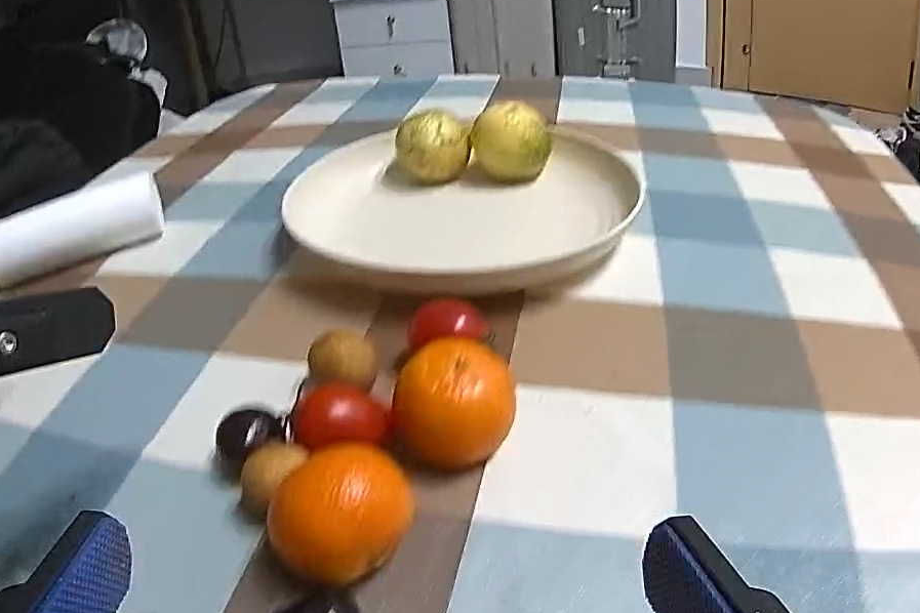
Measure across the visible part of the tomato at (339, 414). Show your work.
True size ≈ 3.2 cm
Edges: (290, 419), (388, 411)
Apparent size = √((388 - 290)² + (419 - 411)²) = 98 px
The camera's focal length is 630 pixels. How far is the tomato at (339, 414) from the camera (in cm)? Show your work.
Depth = focal length × true size / apparent size = 630 × 3.2 / 98 = 20.6 cm
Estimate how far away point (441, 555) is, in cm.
18.3
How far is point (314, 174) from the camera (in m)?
0.37
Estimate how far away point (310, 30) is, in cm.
214.7
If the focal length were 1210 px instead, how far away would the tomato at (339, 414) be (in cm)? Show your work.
Depth = focal length × true size / apparent size = 1210 × 3.2 / 98 = 39.5 cm
